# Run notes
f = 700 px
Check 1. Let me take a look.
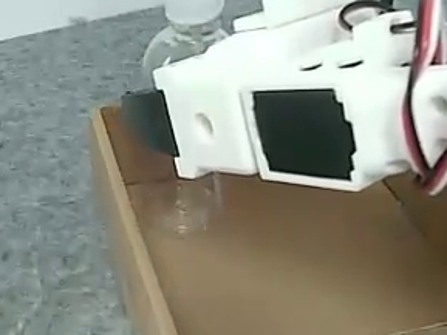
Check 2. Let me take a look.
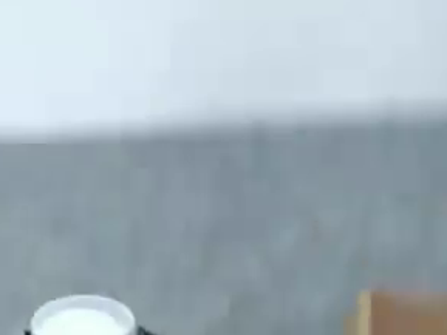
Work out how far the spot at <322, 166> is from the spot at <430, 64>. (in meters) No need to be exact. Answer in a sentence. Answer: The straight-line distance between the spot at <322, 166> and the spot at <430, 64> is 0.11 m.
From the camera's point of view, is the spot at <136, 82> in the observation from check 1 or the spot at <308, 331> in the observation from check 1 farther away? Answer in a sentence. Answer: Measured from the camera, the farther of the spot at <308, 331> in the observation from check 1 and the spot at <136, 82> in the observation from check 1 is the spot at <136, 82> in the observation from check 1.
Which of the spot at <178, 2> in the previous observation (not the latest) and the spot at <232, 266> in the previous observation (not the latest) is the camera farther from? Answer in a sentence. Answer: Of the spot at <178, 2> in the previous observation (not the latest) and the spot at <232, 266> in the previous observation (not the latest), the one sitting further away is the spot at <232, 266> in the previous observation (not the latest).
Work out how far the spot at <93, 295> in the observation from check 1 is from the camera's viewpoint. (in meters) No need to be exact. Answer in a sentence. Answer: The spot at <93, 295> in the observation from check 1 is at a depth of 0.33 m.
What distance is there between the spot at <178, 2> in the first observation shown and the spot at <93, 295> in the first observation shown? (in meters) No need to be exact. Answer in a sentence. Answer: The distance of the spot at <178, 2> in the first observation shown from the spot at <93, 295> in the first observation shown is about 0.14 m.
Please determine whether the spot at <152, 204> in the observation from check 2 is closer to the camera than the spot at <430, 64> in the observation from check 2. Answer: yes
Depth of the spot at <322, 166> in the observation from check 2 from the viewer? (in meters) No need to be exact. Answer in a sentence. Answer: The spot at <322, 166> in the observation from check 2 appears at a camera distance of 0.44 m.
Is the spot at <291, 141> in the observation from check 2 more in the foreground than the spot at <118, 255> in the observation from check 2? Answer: no
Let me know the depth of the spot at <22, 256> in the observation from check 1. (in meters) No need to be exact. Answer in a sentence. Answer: The distance between the camera and the spot at <22, 256> in the observation from check 1 comes out to 0.35 m.
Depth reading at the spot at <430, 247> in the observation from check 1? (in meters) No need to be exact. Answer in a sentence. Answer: From the lens, the spot at <430, 247> in the observation from check 1 is about 0.35 m away.
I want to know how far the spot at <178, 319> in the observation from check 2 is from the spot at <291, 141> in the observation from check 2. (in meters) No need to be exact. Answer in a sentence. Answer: The Euclidean distance from the spot at <178, 319> in the observation from check 2 to the spot at <291, 141> in the observation from check 2 measures 0.15 m.
